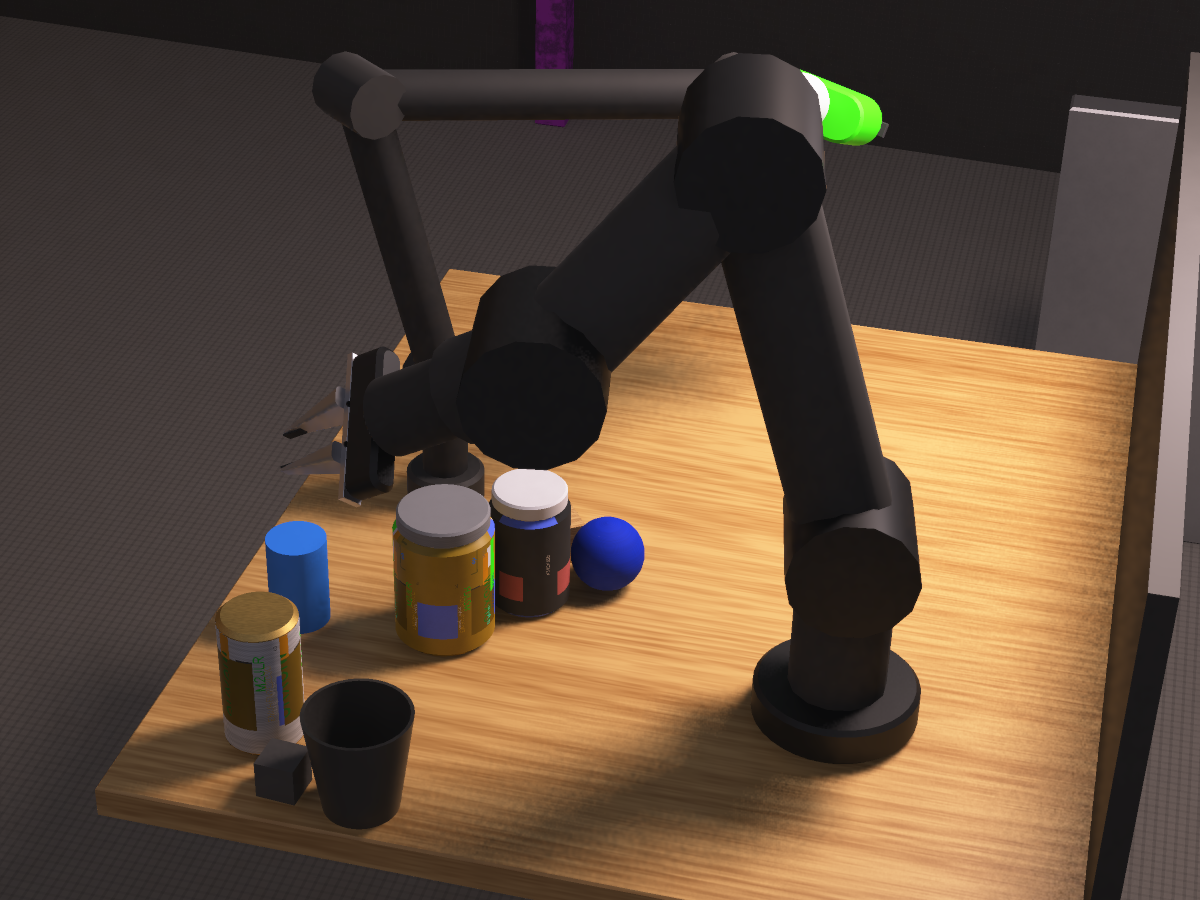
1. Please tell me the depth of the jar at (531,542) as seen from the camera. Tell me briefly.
It's 6.4 ft away.
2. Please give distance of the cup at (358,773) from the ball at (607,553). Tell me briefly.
Estimated: 1.2 ft.
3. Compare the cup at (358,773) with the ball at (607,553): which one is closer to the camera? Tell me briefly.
the cup
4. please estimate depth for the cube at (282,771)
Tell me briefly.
Looks like 5.8 ft.
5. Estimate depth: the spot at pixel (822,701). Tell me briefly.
That's 6.0 ft.
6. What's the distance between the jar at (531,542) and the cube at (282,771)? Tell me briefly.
That's roughly 1.0 ft.
